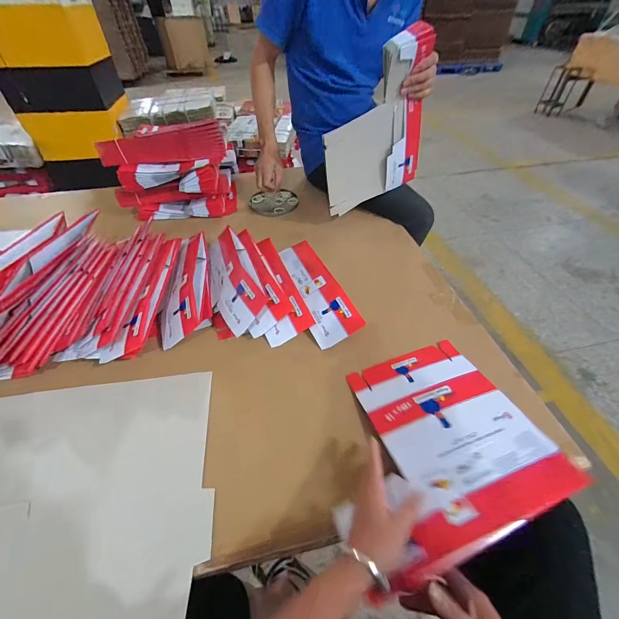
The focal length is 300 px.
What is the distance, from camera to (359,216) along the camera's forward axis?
879 millimetres

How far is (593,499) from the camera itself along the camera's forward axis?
1.004m

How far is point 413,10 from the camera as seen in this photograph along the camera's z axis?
2.814 ft

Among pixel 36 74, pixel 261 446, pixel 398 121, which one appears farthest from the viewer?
pixel 36 74

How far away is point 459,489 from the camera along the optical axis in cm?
39.4

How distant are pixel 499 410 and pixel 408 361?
16.4cm

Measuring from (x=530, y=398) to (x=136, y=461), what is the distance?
0.672 meters

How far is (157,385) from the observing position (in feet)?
1.791

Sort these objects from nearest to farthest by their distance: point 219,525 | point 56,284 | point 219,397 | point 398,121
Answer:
1. point 219,525
2. point 219,397
3. point 56,284
4. point 398,121

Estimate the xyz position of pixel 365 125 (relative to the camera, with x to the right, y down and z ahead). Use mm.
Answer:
(139, -460, 738)

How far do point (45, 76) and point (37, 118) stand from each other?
0.186 meters

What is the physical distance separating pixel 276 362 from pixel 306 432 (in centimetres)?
15.2

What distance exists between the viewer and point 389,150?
81.1 centimetres

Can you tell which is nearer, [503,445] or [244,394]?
[503,445]

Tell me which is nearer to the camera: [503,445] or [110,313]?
[503,445]

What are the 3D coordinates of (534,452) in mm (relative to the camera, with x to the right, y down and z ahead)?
(325, 207, 426)

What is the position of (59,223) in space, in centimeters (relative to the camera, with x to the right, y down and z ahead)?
(-62.1, -21.3, 73.5)

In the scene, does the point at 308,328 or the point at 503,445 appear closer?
the point at 503,445

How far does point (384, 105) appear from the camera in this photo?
0.727 meters

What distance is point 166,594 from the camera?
1.182 ft

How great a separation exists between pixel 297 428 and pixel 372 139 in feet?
2.374

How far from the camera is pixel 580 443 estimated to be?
106.7cm

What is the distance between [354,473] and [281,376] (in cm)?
21.6
